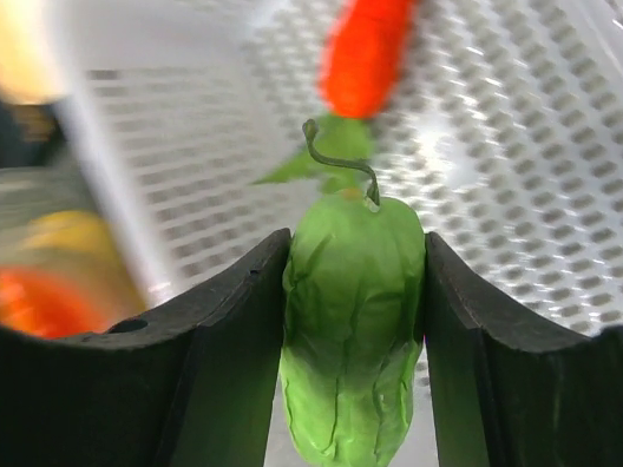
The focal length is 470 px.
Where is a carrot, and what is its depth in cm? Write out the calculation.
Pixel: (368, 41)
Opposite edges: (353, 0), (411, 16)
Size in the image = sqrt((411 - 353)^2 + (16 - 0)^2) = 60 px
Actual size: about 3.0 cm
Depth = focal length * actual size / size in the image = 470 * 3.0 / 60 = 23.5 cm
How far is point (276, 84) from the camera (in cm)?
29.7
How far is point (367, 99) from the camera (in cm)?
23.4
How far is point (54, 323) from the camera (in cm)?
23.6
